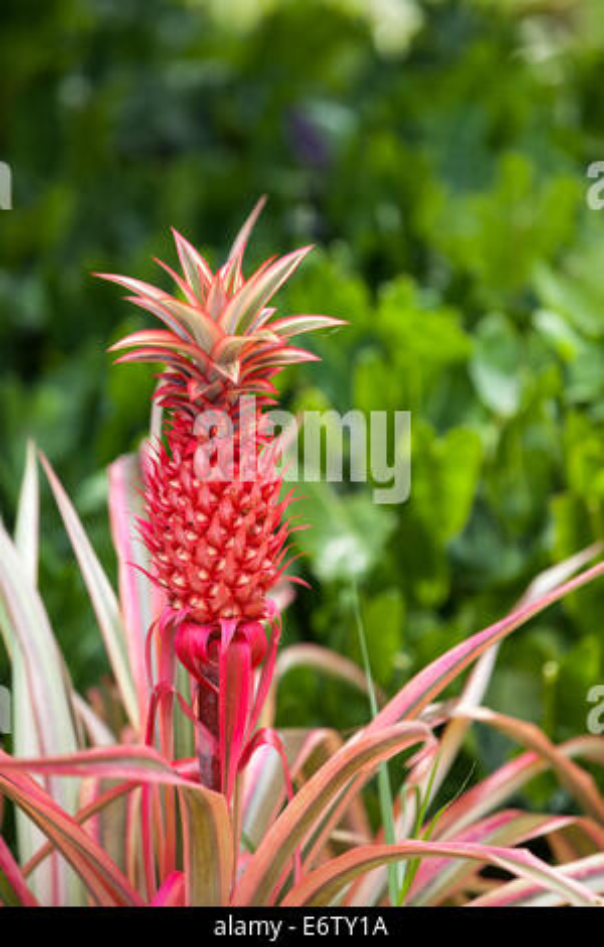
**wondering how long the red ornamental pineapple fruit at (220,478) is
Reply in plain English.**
Looks like 31.3 cm.

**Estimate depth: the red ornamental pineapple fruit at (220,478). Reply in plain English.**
It's about 90.8 cm away.

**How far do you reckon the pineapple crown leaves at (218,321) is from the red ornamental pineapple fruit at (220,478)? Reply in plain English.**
That's roughly 8.4 cm.

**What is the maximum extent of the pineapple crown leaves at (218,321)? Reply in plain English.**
It measures roughly 12.4 cm.

